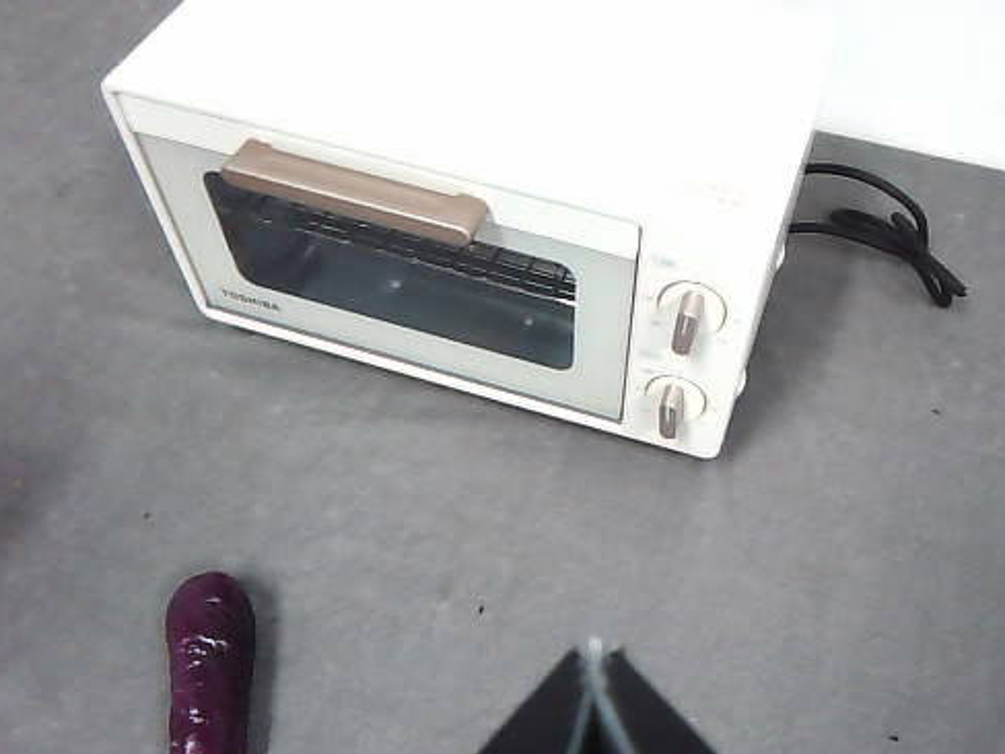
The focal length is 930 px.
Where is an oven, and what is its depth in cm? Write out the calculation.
Location: (484, 207)
Edges: (122, 63), (780, 241)
Apparent size = √((780 − 122)² + (241 − 63)²) = 682 px
True size ≈ 35.6 cm
Depth = focal length × true size / apparent size = 930 × 35.6 / 682 = 48.5 cm
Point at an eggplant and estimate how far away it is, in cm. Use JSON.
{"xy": [206, 707], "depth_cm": 47.9}
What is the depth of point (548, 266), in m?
0.50
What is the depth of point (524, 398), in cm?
60.5
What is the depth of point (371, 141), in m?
0.47
